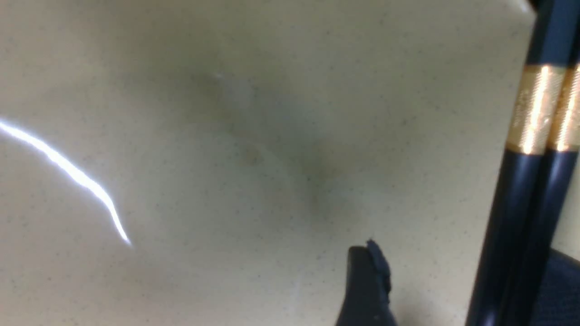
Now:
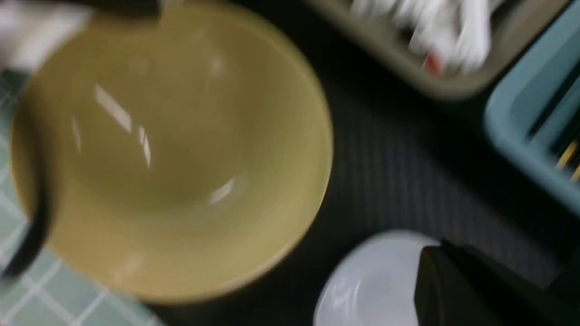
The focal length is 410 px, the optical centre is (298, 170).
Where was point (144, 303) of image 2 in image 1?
out of view
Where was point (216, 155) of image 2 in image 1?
[245, 221]
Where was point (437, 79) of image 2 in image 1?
out of view
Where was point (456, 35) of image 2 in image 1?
out of view
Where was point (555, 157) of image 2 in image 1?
out of view
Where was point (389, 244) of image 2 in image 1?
out of view
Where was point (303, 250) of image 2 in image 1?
out of view
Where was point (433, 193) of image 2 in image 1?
out of view
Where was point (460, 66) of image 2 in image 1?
out of view
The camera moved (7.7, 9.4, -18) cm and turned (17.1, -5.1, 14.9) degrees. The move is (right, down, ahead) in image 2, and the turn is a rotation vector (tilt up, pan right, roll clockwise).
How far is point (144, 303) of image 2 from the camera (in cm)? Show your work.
Match in image 1: out of view, so can't triangulate
Depth ≈ 35.7 cm
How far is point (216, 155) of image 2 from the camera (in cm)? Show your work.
Match in image 1: (245, 221)
Lens distortion: small
With the camera's turn undone = (245, 221) rotated by (-17.1, 5.1, -14.9) degrees = (311, 361)
Parallax in y = 361 - 155 = 206 px
Pixels from centre = 361 - 170 = 191 px
Depth = (focal length × move down - pixels from centre × move ahead) / parallax = (410 × 9.4 - 191 × (-18)) / 206 = (3854 - (-3438)) / 206 = 7292 / 206 = 35.4 cm
